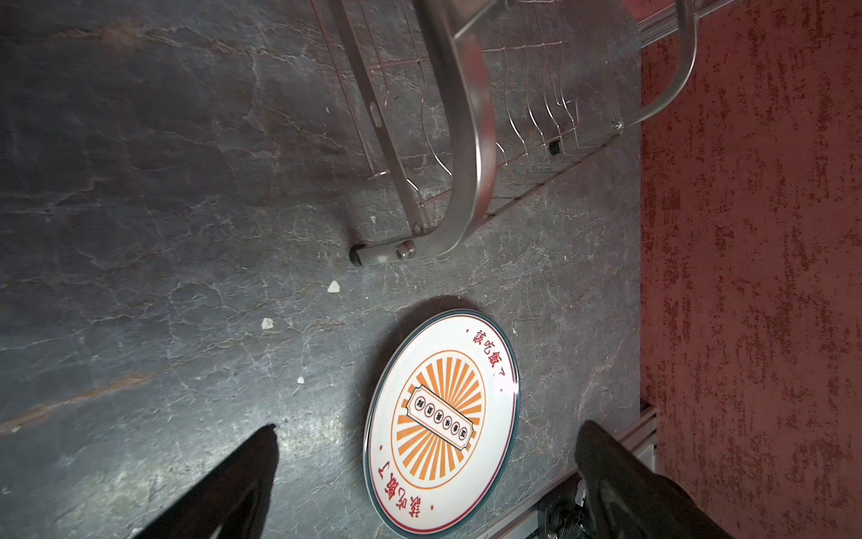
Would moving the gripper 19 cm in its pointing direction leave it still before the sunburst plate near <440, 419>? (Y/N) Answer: N
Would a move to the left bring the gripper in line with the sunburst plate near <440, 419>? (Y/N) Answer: N
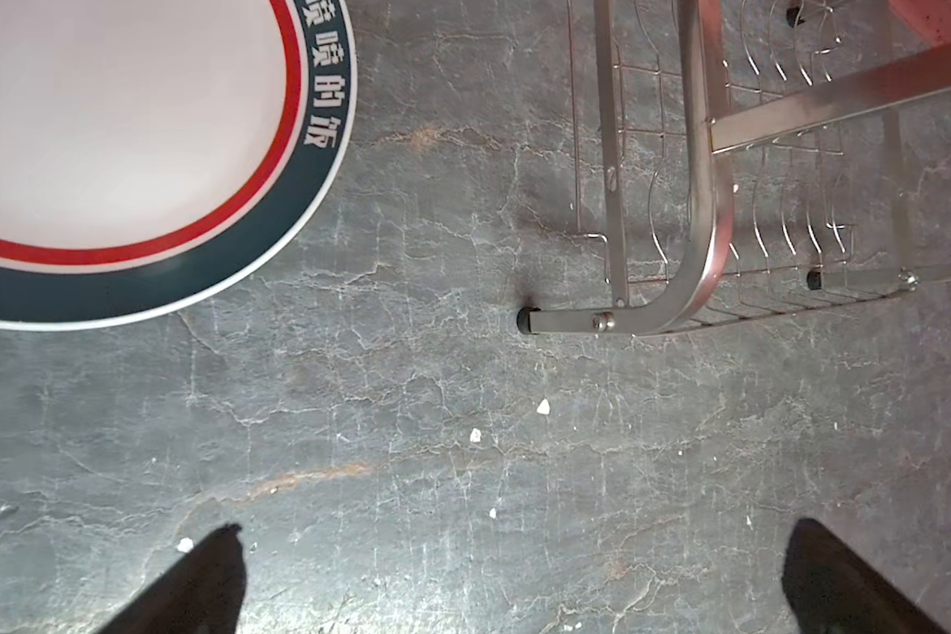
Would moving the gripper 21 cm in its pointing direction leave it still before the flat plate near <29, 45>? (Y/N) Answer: N
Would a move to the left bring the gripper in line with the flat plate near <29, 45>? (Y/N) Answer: Y
